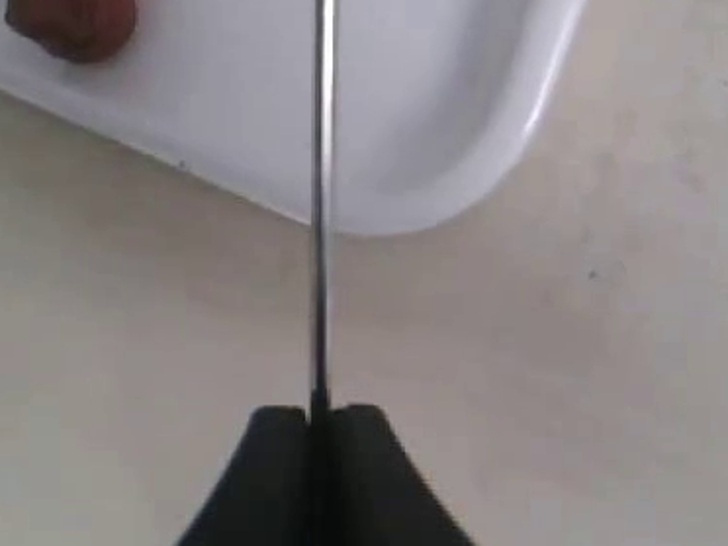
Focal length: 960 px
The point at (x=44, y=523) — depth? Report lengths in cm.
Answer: 21 centimetres
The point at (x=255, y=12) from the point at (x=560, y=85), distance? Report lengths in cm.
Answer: 6 centimetres
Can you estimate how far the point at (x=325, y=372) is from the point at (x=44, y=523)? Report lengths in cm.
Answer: 9 centimetres
